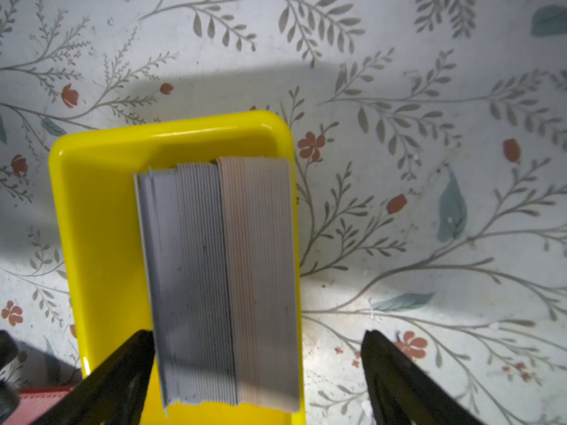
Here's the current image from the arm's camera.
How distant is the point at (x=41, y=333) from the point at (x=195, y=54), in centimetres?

19.0 centimetres

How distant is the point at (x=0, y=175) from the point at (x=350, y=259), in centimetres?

21.2 centimetres

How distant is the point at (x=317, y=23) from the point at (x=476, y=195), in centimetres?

10.2 centimetres

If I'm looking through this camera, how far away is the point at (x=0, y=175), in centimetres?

13.0 centimetres

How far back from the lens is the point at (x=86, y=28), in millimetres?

115 millimetres

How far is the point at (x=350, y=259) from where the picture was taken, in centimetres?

12.3 centimetres

